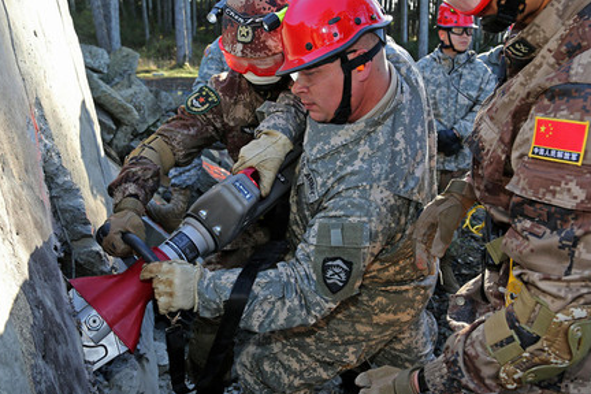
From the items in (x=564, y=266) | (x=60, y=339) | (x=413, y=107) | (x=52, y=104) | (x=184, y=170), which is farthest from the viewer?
(x=184, y=170)

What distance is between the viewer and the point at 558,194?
1.44 metres

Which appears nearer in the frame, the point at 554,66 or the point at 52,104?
the point at 554,66

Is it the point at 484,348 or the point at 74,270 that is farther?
the point at 74,270

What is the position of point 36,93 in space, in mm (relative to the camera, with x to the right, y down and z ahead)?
(-1379, -549, 3022)

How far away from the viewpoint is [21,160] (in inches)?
96.1

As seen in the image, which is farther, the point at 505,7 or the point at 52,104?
the point at 52,104

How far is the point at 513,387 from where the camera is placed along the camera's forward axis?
1.61m

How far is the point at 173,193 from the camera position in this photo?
5516mm

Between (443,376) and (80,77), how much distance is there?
147 inches

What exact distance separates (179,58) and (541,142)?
17.9 m

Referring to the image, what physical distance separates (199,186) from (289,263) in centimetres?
316

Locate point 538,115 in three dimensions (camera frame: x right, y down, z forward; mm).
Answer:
(626, -211, 1500)

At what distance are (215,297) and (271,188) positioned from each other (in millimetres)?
673

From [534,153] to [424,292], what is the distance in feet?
4.89

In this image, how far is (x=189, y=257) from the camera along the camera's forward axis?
2.56 metres

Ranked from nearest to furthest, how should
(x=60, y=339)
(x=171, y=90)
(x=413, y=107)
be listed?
1. (x=60, y=339)
2. (x=413, y=107)
3. (x=171, y=90)

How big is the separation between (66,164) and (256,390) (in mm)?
1586

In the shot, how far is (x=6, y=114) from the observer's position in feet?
7.74

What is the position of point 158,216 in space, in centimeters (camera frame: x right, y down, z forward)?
(-118, 17, 493)

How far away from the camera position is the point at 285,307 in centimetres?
244

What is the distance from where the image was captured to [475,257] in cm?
618

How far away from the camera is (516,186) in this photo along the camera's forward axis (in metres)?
1.52
